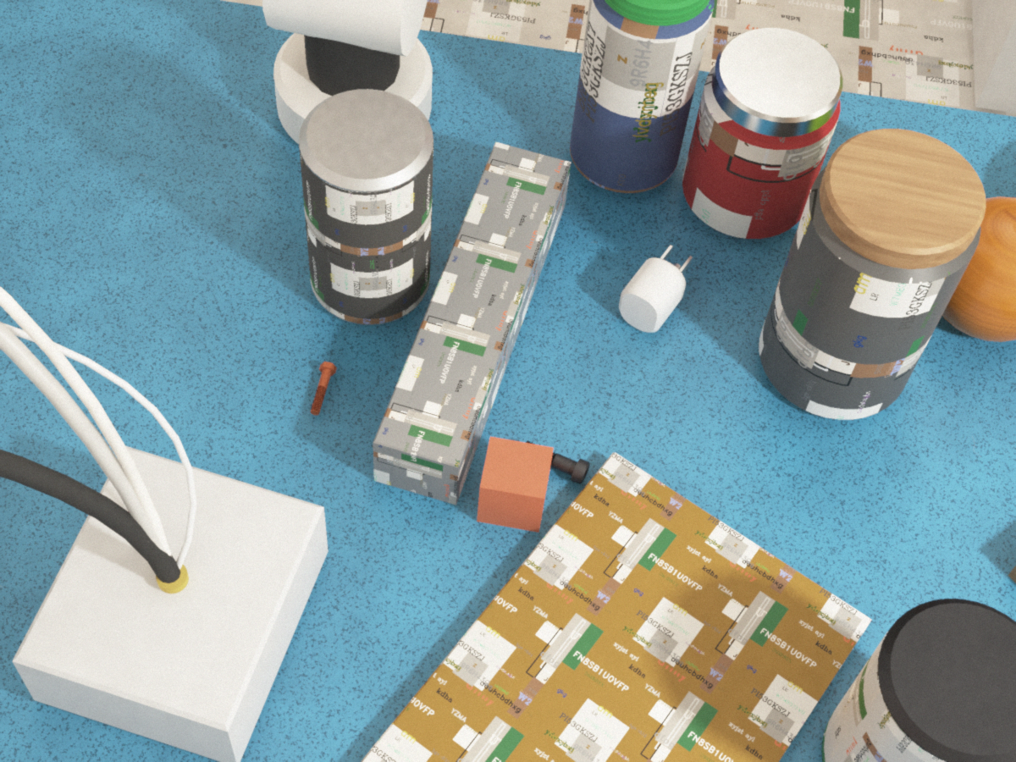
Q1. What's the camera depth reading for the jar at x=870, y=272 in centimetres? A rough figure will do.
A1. 71 centimeters.

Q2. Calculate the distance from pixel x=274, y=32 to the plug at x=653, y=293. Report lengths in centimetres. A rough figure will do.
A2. 31 centimeters.

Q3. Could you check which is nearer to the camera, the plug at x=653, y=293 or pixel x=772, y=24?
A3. The plug at x=653, y=293.

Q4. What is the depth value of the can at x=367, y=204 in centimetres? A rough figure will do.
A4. 75 centimeters.

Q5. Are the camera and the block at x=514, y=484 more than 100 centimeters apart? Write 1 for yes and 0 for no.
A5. 0

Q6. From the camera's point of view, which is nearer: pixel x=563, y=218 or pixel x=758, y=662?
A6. Pixel x=758, y=662.

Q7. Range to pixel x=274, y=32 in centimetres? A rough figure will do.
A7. 95 centimeters.

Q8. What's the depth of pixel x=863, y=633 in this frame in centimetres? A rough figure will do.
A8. 76 centimeters.

